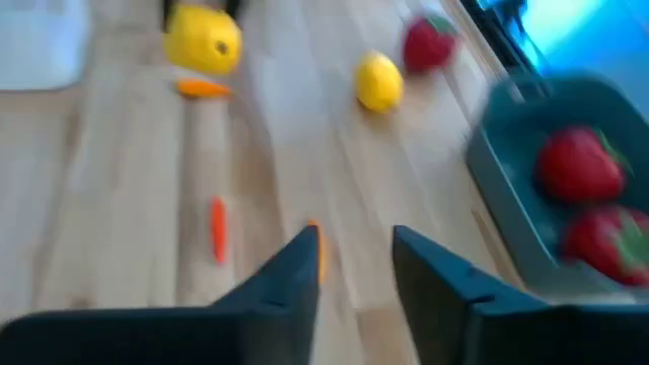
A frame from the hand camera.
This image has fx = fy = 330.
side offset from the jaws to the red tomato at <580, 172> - 211 millimetres right
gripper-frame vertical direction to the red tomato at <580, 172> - down
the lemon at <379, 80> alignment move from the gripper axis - 40 millimetres right, 35 millimetres up
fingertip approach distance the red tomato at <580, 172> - 178 millimetres
